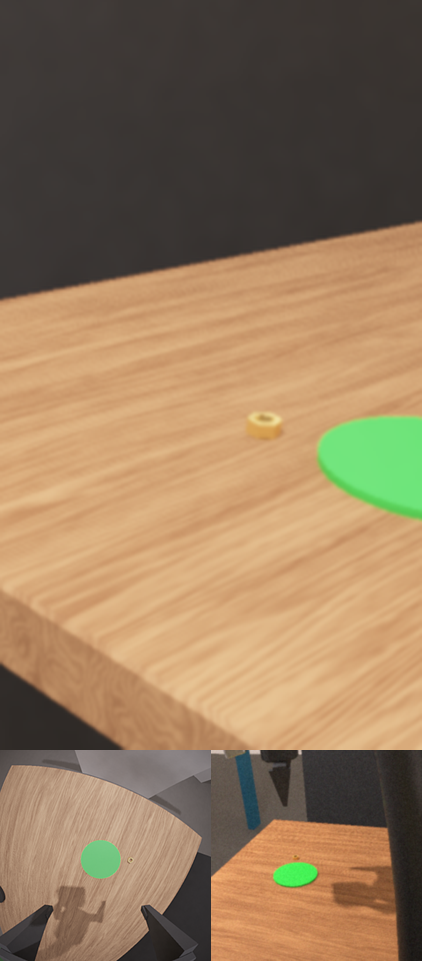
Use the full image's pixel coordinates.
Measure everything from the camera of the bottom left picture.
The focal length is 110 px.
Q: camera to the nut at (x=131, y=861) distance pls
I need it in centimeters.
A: 27.8 cm
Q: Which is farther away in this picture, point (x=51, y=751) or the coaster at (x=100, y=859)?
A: Point (x=51, y=751)
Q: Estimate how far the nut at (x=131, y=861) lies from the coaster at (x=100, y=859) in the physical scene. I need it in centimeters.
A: 7.7 cm
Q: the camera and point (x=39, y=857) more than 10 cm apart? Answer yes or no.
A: Yes
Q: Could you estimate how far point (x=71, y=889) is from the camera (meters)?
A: 0.295 m
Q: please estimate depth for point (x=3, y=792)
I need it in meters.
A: 0.213 m
